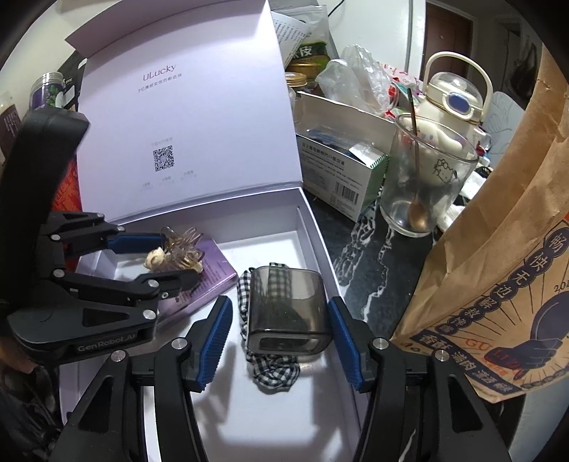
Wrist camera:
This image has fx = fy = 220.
Measured from the camera, the black-and-white checked scrunchie at column 273, row 373 is 0.122 m away.
The depth at the smoky grey case at column 286, row 309 is 0.099 m.
Straight-line distance, the white carton at column 341, row 166 to the smoky grey case at column 286, row 309: 0.149 m.
The depth of the lilac box at column 249, row 209 is 0.183 m.
Measured from the camera, the farther of pixel column 279, row 112 and the white carton at column 341, row 166 is the white carton at column 341, row 166.
The distance from the camera to the spoon at column 418, row 215 comes out to 0.187 m.
